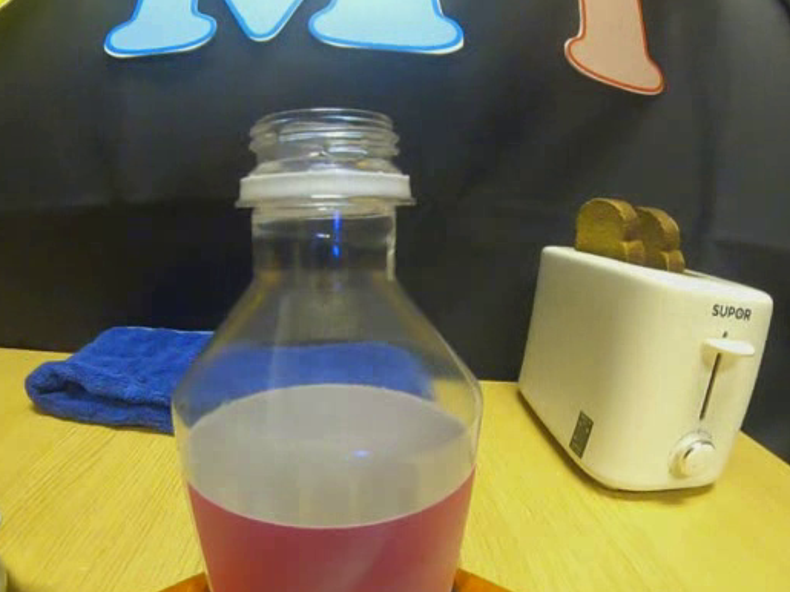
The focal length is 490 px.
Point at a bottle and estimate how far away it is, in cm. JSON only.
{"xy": [327, 396], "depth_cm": 7.3}
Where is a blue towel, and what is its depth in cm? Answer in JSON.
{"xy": [109, 388], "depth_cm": 33.1}
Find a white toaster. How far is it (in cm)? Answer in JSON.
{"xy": [648, 335], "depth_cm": 23.4}
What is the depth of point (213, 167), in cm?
40.4
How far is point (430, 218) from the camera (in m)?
0.428
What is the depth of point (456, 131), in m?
0.396
